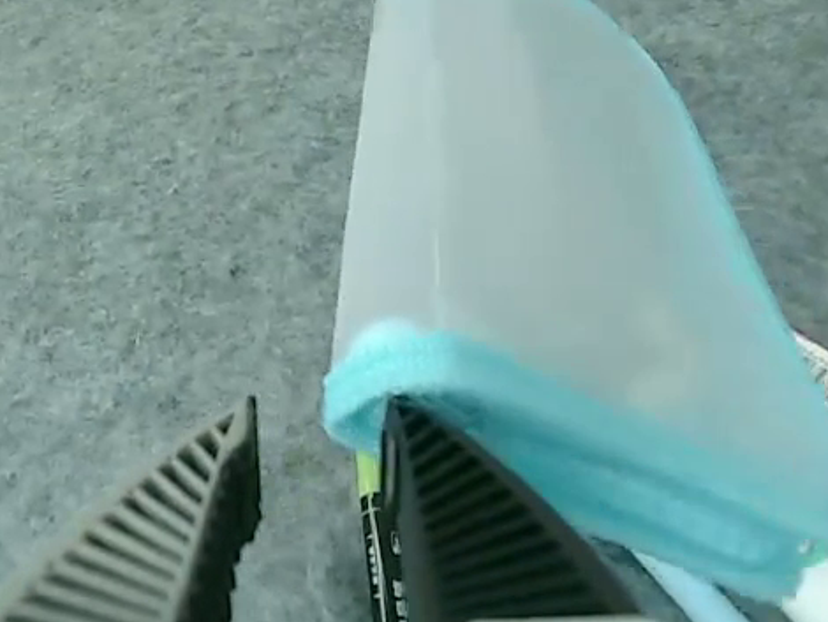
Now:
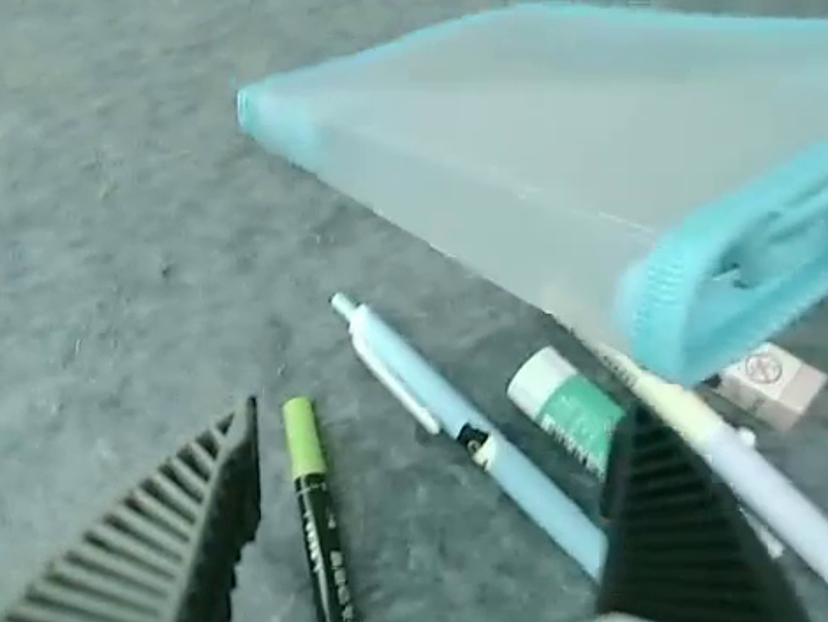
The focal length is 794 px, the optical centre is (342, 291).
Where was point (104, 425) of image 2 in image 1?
[162, 426]
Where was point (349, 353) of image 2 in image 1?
hidden
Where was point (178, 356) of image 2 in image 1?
[241, 361]
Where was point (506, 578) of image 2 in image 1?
out of view
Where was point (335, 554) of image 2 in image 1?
[397, 582]
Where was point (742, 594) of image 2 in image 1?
on the gripper
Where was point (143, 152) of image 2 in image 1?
[219, 150]
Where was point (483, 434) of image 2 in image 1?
moved
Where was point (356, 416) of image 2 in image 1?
hidden
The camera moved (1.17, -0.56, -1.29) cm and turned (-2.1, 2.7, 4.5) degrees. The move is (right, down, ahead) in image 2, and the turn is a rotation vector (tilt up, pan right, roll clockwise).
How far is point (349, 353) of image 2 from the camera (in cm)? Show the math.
Same point in image 1: hidden, so can't triangulate
Depth: about 24.7 cm
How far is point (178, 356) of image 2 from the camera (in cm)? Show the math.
Same point in image 1: (241, 361)
Lens distortion: small
With the camera's turn undone = (241, 361) rotated by (2.1, -2.7, -4.5) degrees = (208, 341)
Shift in x = 208 - 178 = 30 px
Pixels from centre = 208 - 342 = -134 px
Depth = (focal length * move right - pixels from centre * move ahead) / shift = (794 * 1.17 - (-134) * (-1.29)) / 30 = (928.98 - 172.86) / 30 = 756.12 / 30 = 25.2 cm
